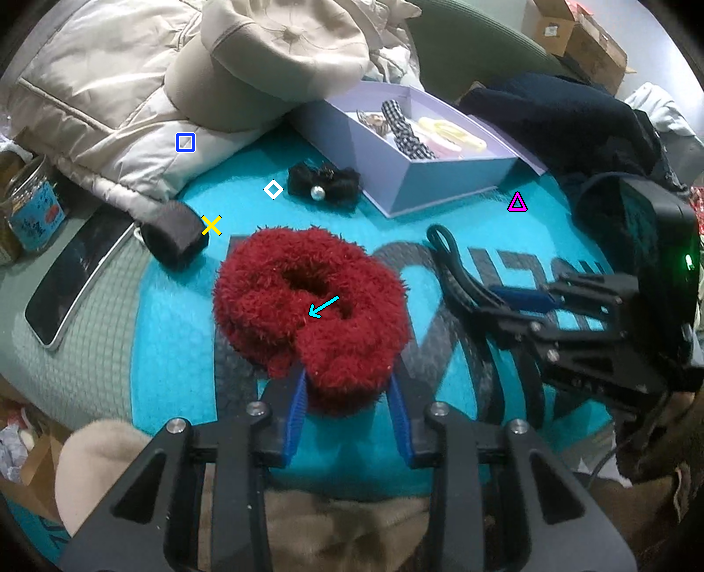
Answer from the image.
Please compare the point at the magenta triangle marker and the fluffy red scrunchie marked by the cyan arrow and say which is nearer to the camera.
Depth-wise, of the point at the magenta triangle marker and the fluffy red scrunchie marked by the cyan arrow, the nearer is the fluffy red scrunchie marked by the cyan arrow.

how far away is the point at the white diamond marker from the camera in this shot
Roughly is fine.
The point at the white diamond marker sits 9 inches from the camera.

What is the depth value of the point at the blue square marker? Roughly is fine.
The camera is separated from the point at the blue square marker by 7 inches.

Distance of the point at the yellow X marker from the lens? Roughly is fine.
In this image, the depth of the point at the yellow X marker is roughly 7 inches.

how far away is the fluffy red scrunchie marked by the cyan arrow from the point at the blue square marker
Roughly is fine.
The point at the blue square marker and the fluffy red scrunchie marked by the cyan arrow are 8 inches apart.

